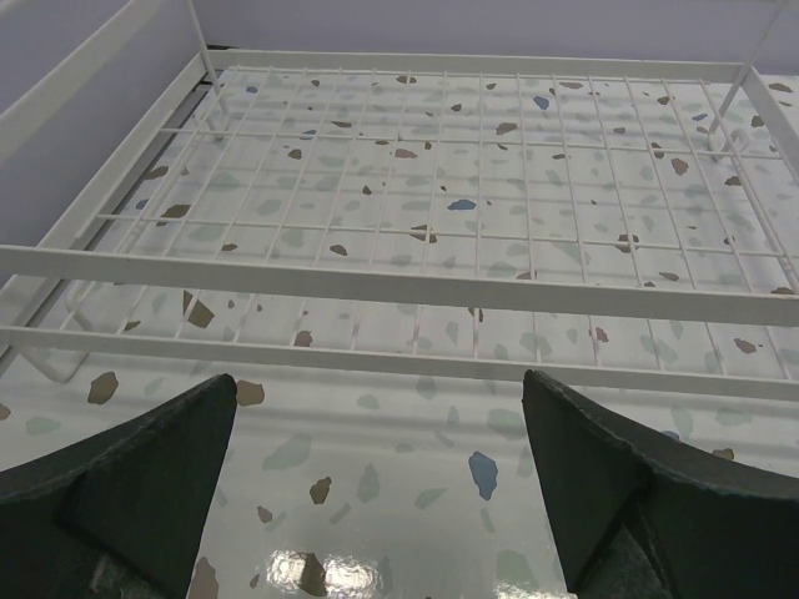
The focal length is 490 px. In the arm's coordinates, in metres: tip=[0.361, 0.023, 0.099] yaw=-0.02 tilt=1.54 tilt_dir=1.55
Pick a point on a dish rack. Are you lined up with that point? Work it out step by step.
Dish rack: at (400, 290)
Where the gripper would land if lowered vertically: (395, 487)
Offset right in the picture ~ 0.005 m
Offset up in the picture ~ 0.045 m
Picture right, in the arm's axes = (cos(yaw), sin(yaw)) = (cos(-0.02), sin(-0.02)) = (1.000, -0.020)
Picture up, in the arm's axes = (-sin(yaw), cos(yaw)) = (0.020, 1.000)
Move = offset right * picture right + offset up * picture up = 0.005 * (1.000, -0.020) + 0.045 * (0.020, 1.000) = (0.006, 0.045) m
New position = tip + move = (0.361, 0.023) + (0.006, 0.045) = (0.367, 0.068) m
Length of the move = sqrt(0.006**2 + 0.045**2) = 0.045 m
Lined up (within 0.02 m)? 0.045 >= 0.02, so no
